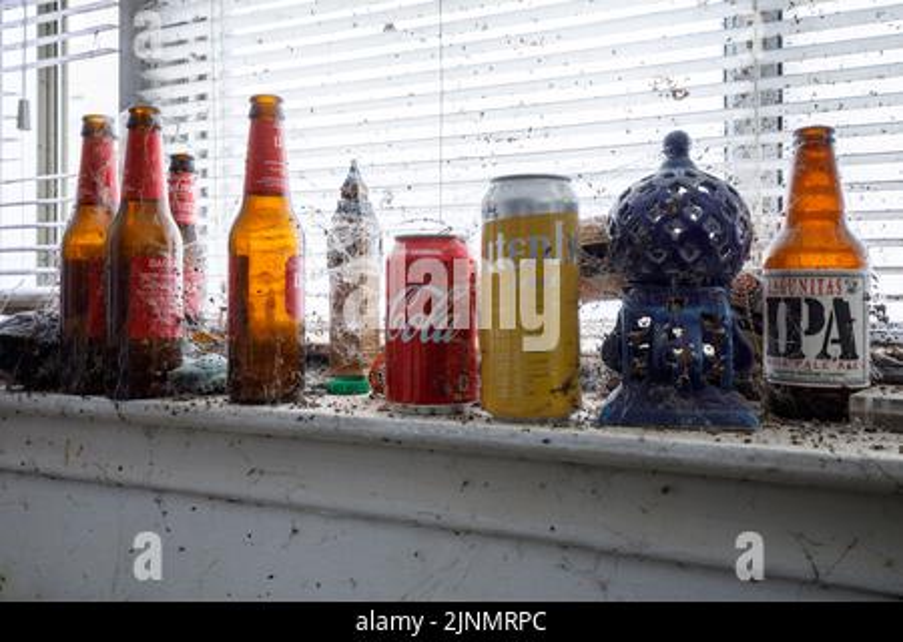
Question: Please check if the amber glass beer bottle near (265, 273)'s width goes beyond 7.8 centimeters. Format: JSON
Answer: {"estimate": false}

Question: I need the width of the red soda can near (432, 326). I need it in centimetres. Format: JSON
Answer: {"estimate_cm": 6.2}

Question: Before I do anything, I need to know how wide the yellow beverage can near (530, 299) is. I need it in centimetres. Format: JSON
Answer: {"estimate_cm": 6.4}

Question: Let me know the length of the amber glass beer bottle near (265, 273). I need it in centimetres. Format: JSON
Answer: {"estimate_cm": 22.4}

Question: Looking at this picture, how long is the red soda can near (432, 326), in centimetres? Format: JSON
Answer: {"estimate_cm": 12.2}

